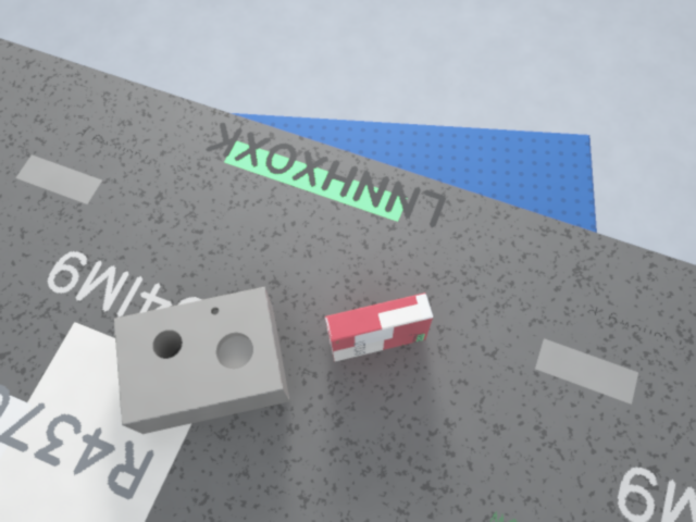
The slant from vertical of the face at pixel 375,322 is 90°.
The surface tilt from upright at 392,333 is 0°.
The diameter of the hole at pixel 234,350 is 0.9 in.
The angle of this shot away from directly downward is 23°.
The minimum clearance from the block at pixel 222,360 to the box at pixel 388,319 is 1.2 in.
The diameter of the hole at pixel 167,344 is 0.7 in.
